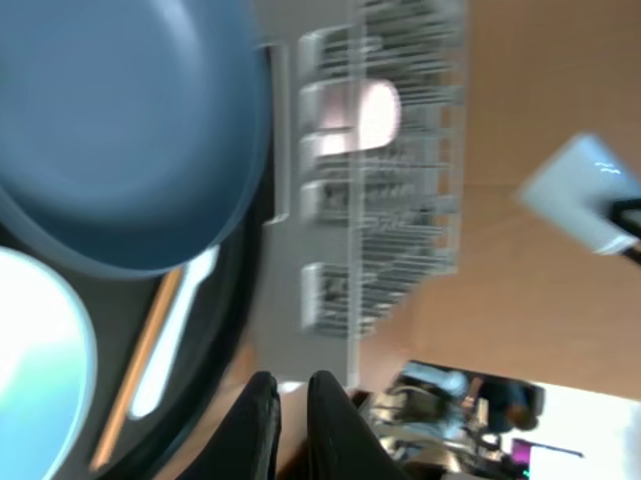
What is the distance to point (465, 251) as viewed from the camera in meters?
0.953

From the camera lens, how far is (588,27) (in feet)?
2.633

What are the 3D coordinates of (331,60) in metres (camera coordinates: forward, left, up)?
(0.347, -0.009, 0.143)

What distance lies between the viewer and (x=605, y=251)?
36.3 centimetres

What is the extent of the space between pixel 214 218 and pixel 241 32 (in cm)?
12.6

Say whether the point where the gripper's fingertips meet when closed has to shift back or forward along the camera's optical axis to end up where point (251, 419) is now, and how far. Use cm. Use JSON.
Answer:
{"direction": "back", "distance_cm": 2.5}

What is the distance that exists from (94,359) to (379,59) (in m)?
0.530

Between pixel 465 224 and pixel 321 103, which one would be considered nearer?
pixel 321 103

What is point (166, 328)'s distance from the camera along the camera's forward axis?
0.293 meters

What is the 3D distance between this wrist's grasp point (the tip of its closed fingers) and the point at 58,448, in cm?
15.5

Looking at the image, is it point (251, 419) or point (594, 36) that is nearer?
point (251, 419)

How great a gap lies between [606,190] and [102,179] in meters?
0.364

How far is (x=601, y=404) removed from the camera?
288.1cm

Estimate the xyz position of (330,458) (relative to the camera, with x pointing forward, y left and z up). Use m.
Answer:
(0.062, -0.001, -0.031)

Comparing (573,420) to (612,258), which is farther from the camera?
(573,420)

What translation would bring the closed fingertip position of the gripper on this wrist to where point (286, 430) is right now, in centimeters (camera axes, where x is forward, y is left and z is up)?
(38.5, 3.2, -17.8)

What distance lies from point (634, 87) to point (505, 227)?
32.1cm

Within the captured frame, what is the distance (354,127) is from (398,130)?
0.385 metres

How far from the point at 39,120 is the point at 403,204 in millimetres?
606

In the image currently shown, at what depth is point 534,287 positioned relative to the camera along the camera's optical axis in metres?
0.899

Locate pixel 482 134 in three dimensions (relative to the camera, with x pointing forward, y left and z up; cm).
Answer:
(90.5, -33.0, 21.7)

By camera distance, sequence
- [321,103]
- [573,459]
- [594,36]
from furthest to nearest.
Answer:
[573,459]
[594,36]
[321,103]

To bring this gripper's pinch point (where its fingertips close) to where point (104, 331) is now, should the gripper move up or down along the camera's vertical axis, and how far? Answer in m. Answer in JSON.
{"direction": "down", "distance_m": 0.022}

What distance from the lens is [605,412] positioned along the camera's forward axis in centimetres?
287.4

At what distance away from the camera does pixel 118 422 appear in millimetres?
263

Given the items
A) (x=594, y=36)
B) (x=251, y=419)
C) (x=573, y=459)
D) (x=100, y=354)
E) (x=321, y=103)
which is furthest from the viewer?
(x=573, y=459)

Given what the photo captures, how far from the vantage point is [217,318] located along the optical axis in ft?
1.154
